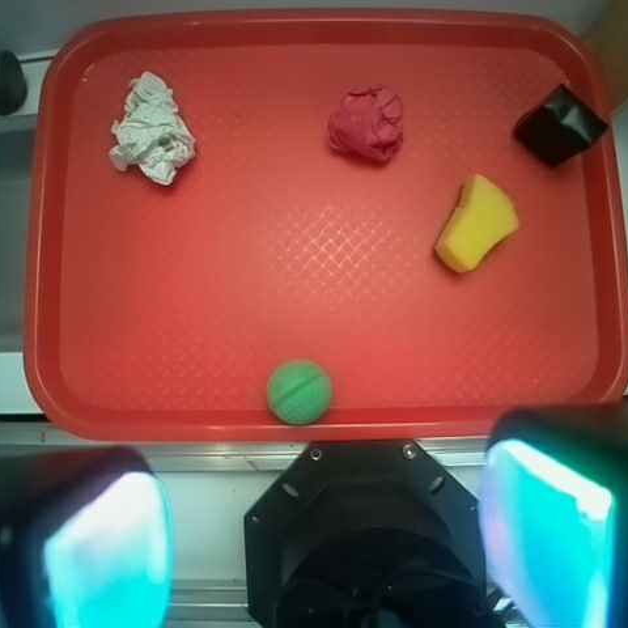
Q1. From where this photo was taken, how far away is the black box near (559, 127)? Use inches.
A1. The depth is 10.4 in.

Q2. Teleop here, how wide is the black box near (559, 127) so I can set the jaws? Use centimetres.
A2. About 4.6 cm, judging by the image.

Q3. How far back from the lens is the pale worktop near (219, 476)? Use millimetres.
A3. Looks like 282 mm.

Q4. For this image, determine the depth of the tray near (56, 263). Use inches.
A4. The tray near (56, 263) sits about 11.4 in away.

